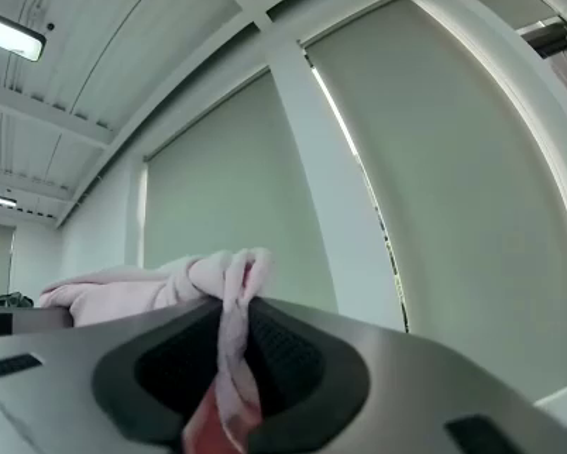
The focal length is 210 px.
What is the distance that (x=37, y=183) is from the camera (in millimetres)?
1951

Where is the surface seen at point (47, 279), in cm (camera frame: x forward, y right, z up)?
(285.0, -485.9, -139.5)

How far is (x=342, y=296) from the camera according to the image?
0.781 metres

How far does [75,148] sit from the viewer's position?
5.607 ft

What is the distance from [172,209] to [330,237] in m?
1.262

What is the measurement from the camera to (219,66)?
124.7 cm

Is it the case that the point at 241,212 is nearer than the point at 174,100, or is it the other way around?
the point at 241,212

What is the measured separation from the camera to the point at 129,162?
1.737m

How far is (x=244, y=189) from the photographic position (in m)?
1.217

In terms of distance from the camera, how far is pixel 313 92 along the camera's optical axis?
0.938 meters

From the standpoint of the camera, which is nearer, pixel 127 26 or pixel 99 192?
pixel 127 26

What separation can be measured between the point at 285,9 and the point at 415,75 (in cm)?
96.1

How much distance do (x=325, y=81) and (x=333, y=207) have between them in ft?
2.561

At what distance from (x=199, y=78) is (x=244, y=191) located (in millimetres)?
1056

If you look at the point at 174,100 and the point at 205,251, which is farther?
the point at 174,100

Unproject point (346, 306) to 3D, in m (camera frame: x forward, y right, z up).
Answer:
(0.769, 0.228, -0.284)

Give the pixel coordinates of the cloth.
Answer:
[236, 340]

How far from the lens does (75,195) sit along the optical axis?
236.5cm
